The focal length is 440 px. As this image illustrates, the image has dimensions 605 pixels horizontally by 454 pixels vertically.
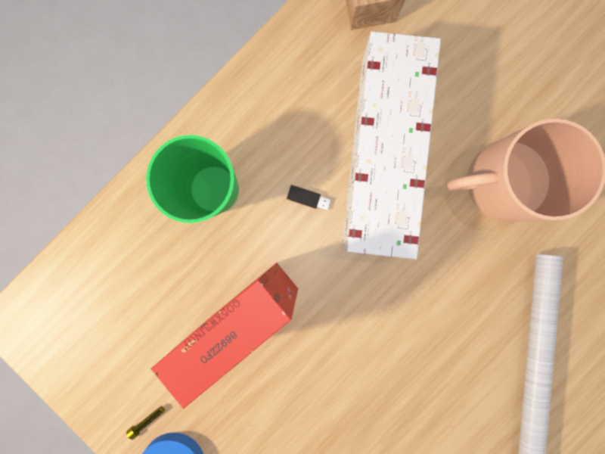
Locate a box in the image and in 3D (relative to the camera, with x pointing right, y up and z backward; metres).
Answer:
(228,336), at (-0.052, -0.078, -0.309)

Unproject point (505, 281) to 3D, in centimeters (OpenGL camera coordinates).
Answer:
(22.0, -5.9, -47.3)

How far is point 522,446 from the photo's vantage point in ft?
1.490

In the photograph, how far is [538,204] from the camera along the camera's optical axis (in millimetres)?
469

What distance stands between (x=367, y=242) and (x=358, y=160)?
0.252 feet

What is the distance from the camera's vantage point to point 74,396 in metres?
0.481

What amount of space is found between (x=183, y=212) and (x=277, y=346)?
17.9cm

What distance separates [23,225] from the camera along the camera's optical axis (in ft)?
3.971

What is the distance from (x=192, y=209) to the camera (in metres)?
0.444

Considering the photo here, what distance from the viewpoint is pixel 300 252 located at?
477 mm

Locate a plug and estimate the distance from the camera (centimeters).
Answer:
[307,197], 46.9 centimeters

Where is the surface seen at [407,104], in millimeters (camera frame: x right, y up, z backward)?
(98, 114, -406)

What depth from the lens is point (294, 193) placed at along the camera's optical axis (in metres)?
0.470

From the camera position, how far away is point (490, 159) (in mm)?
419

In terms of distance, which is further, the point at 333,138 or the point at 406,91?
the point at 333,138

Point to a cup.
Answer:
(191, 179)

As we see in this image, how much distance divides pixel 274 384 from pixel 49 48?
47.32 inches

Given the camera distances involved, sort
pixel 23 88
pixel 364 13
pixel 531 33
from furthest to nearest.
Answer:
pixel 23 88 > pixel 531 33 > pixel 364 13

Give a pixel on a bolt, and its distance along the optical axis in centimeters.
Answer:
(144, 424), 46.9 centimeters

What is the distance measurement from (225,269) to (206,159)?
0.399 ft

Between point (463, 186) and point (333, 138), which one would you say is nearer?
point (463, 186)
